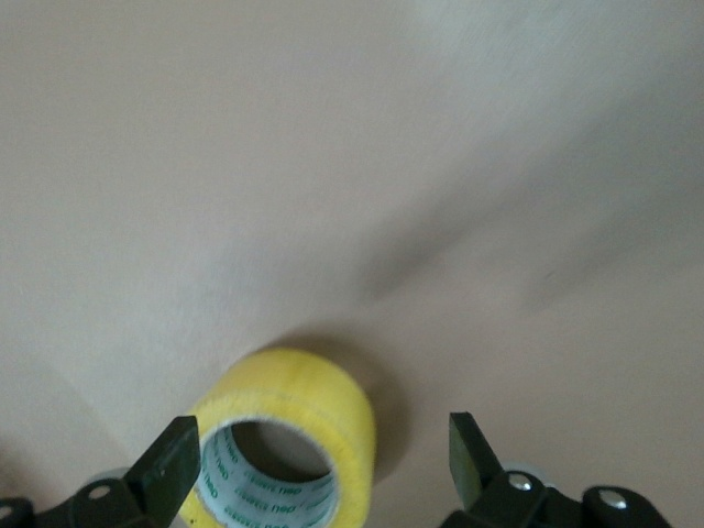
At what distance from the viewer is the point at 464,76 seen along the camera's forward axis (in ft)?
0.673

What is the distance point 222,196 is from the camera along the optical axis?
9.32 inches

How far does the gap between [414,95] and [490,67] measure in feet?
0.124

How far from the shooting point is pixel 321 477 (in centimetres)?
26.2

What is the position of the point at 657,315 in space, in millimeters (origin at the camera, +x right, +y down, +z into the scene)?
(154, 25, 214)

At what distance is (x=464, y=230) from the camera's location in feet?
0.723

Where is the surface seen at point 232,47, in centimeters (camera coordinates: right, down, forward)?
(-6.3, -11.3, 21.9)

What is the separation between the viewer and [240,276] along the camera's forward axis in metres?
0.246

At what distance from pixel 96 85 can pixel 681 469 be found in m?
0.382

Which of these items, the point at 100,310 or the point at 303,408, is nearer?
the point at 303,408

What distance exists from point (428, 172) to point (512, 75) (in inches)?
2.34

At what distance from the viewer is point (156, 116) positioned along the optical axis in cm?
23.2

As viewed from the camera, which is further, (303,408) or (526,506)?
(303,408)

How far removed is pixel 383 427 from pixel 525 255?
0.128 m

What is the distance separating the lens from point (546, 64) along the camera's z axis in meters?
0.199

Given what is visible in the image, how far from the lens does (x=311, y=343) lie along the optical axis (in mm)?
248

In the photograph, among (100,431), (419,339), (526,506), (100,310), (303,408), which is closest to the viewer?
(526,506)
